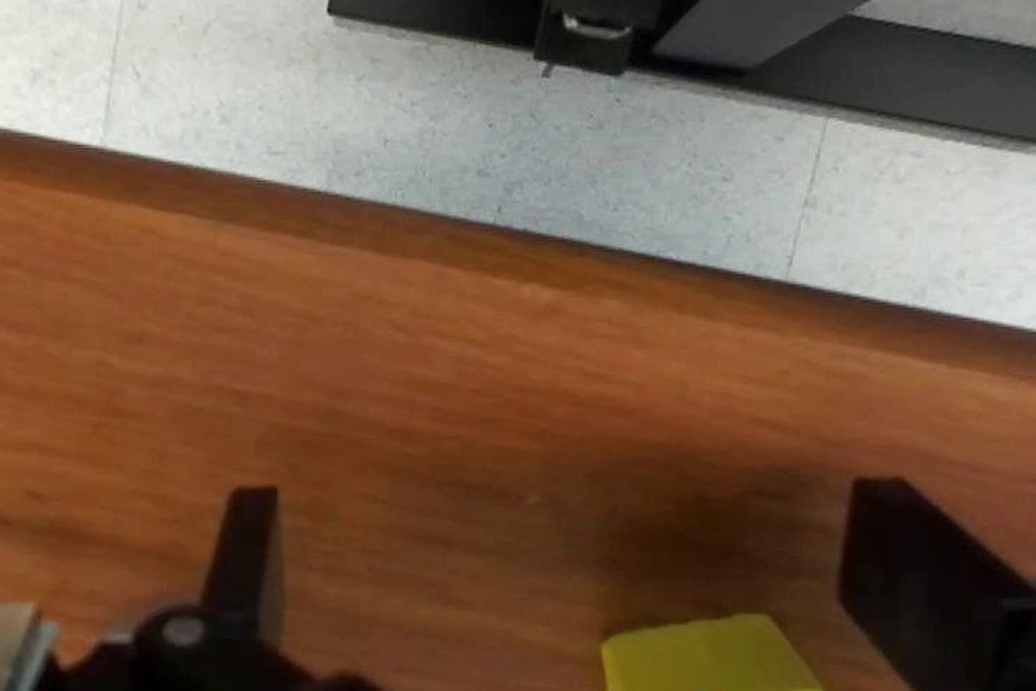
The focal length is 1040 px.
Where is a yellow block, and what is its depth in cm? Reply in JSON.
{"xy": [709, 678], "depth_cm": 15.0}
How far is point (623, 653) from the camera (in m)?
0.167
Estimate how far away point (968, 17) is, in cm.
80.8
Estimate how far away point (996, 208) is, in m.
0.833
